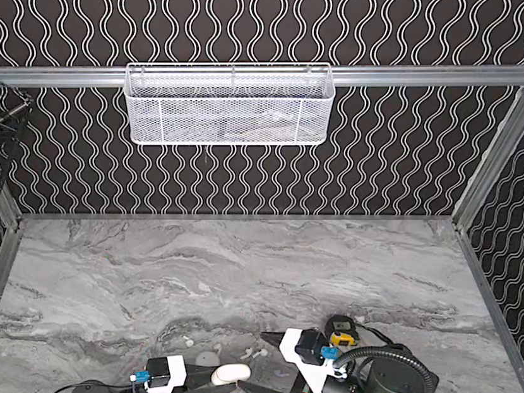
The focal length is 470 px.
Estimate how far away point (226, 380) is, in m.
0.664
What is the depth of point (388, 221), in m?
1.222
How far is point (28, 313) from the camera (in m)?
1.048
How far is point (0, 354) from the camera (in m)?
0.983
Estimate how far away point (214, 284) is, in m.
1.097
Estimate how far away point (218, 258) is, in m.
1.150
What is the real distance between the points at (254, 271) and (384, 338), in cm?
32.7
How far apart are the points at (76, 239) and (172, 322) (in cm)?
35.6
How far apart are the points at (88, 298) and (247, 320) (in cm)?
36.3
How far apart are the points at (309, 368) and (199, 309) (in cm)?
52.6
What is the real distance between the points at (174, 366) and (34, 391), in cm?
46.2
